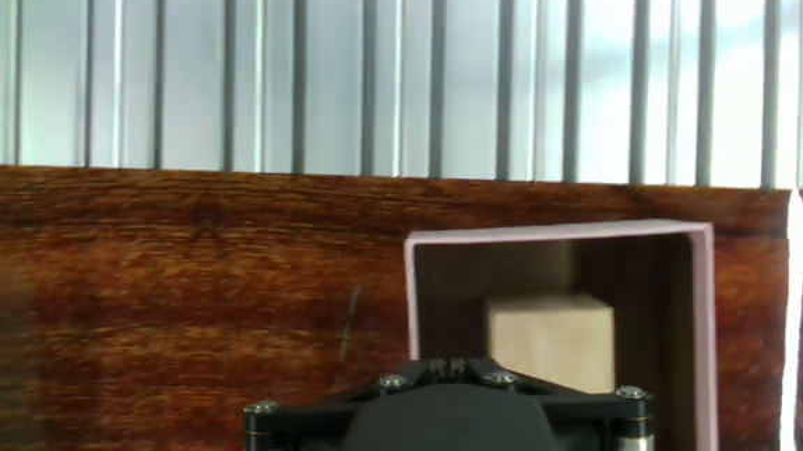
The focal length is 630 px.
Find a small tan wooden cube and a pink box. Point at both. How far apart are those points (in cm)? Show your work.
Small tan wooden cube: pixel (550, 345), depth ≈ 31.3 cm
Pink box: pixel (637, 263), depth ≈ 37.5 cm
Gap in the image plane ≈ 7.1 cm
Depth gap = 37.5 - 31.3 = 6.2 cm
Total distance = √(gap in the image plane² + depth gap²) = √(7.1² + 6.2²) = 9.4 cm
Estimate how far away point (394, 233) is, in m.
0.37
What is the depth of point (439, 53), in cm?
37.3
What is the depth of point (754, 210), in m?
0.38
